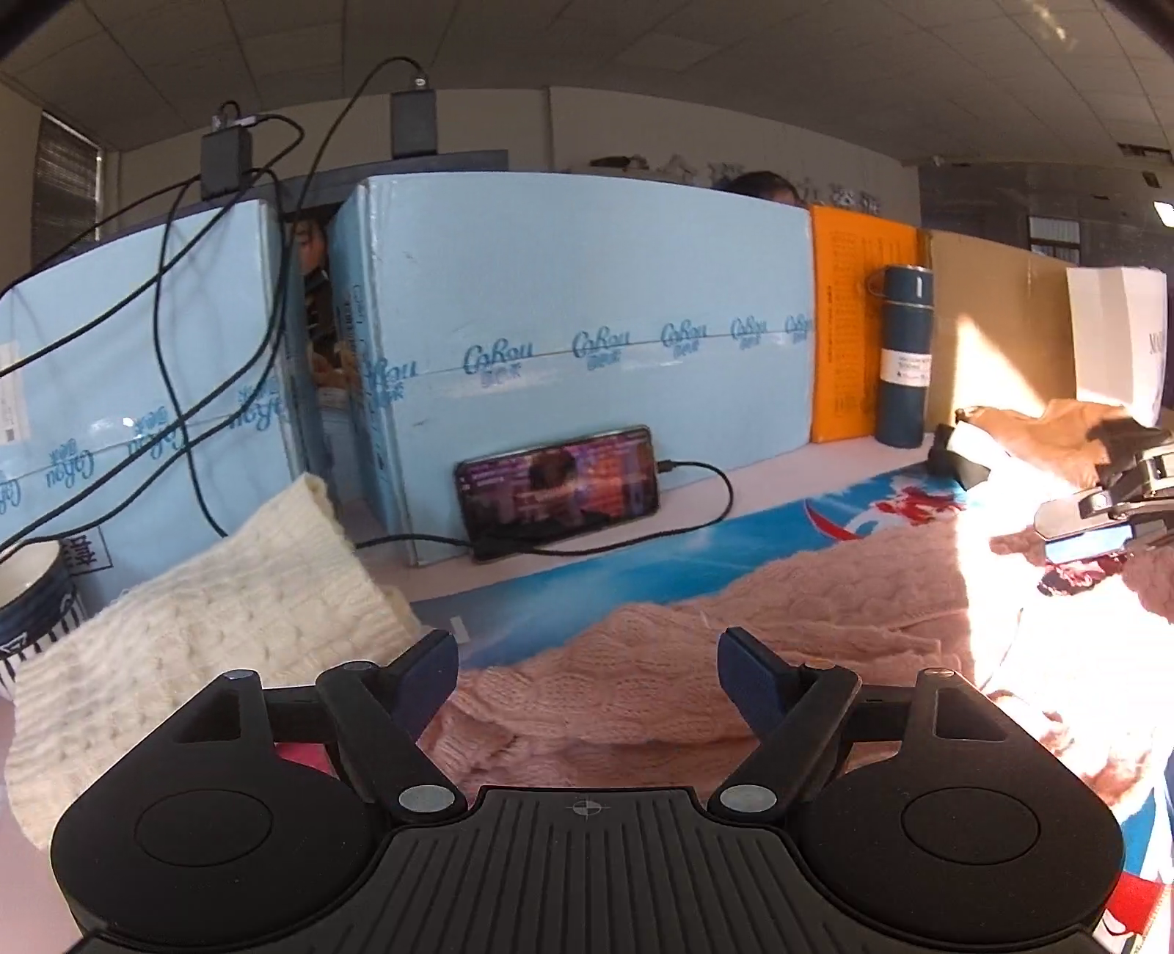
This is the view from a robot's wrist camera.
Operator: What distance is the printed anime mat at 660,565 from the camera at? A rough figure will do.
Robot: The depth is 36 cm.
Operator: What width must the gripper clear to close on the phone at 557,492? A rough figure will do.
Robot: Something like 7 cm.
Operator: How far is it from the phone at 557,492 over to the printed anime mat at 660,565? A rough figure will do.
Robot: Approximately 9 cm.
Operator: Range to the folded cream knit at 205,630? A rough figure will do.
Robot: The folded cream knit at 205,630 sits about 20 cm away.
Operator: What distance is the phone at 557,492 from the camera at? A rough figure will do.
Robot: 40 cm or so.
